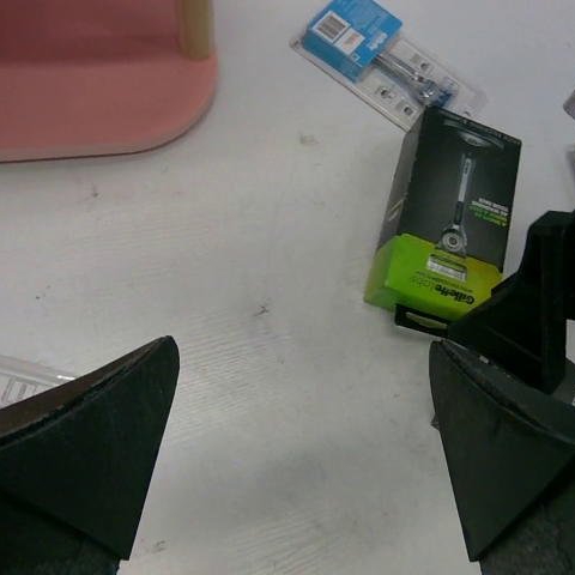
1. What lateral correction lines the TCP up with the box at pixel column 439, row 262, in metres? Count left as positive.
-0.097
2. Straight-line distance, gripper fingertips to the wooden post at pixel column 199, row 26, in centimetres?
34.1
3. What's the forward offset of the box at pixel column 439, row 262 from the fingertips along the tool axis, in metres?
0.179
